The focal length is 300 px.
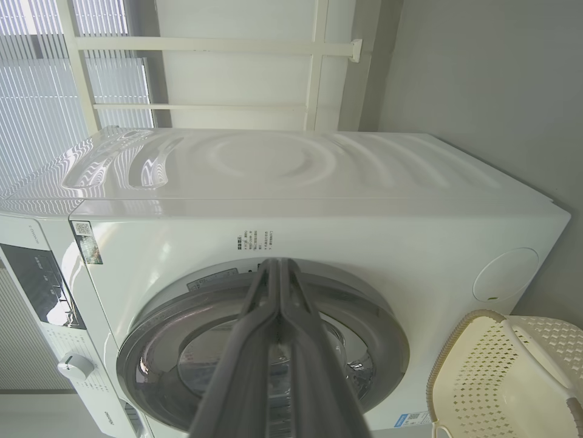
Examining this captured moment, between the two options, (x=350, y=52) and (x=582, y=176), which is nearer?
(x=582, y=176)

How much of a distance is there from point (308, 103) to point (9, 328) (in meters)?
2.157

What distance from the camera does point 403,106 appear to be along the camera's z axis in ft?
3.187

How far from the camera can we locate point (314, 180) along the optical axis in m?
0.497

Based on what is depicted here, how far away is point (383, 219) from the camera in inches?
15.81

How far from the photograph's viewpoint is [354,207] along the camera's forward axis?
41.8cm

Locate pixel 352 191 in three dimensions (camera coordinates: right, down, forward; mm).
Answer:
(91, -42, 468)

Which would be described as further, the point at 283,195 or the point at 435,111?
the point at 435,111

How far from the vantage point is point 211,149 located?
62.9cm

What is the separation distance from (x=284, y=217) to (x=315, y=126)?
103.0cm

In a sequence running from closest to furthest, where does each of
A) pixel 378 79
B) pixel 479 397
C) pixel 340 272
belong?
pixel 340 272 < pixel 479 397 < pixel 378 79

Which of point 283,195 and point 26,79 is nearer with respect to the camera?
point 283,195

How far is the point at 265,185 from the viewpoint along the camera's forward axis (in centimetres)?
46.5

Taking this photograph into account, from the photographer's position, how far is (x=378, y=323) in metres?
0.426

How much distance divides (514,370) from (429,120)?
0.619 m

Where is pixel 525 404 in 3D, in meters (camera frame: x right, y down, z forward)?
(0.423, 0.332, 0.523)

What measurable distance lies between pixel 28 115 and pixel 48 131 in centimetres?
9.3

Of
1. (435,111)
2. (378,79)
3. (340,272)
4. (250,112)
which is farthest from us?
(250,112)

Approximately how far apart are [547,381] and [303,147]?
0.555m

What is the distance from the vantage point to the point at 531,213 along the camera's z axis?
440 millimetres

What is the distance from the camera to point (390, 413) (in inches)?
25.48

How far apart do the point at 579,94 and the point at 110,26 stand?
4.471ft

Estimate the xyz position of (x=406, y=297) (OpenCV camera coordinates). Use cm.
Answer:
(18.0, 12.5, 47.4)
